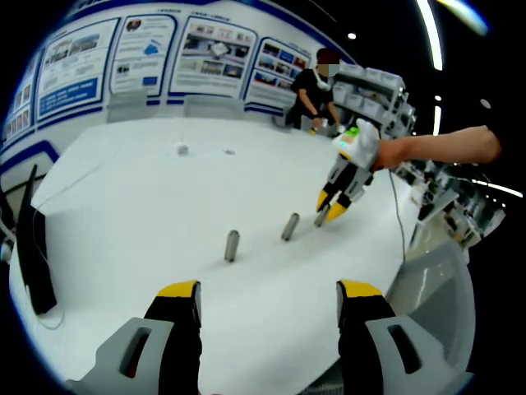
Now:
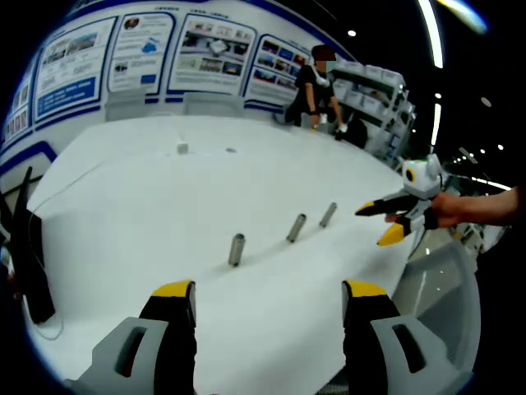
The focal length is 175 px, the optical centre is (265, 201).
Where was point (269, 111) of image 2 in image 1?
[269, 114]
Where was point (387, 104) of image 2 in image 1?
[387, 106]
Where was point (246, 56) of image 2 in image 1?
[247, 59]
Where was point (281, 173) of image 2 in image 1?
[278, 174]
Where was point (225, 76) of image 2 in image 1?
[226, 78]
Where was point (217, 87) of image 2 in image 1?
[217, 90]
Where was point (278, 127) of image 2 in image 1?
[277, 130]
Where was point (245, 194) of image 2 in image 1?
[242, 194]
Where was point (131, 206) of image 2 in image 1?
[133, 204]
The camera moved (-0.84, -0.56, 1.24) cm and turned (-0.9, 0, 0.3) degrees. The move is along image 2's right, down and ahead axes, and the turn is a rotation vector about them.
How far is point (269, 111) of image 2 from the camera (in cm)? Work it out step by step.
In image 1: (269, 114)
Lens distortion: too large to triangulate
Estimated depth ≈ 242.2 cm
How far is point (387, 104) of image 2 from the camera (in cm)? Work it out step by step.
In image 1: (387, 106)
Lens distortion: too large to triangulate
Estimated depth ≈ 250.6 cm
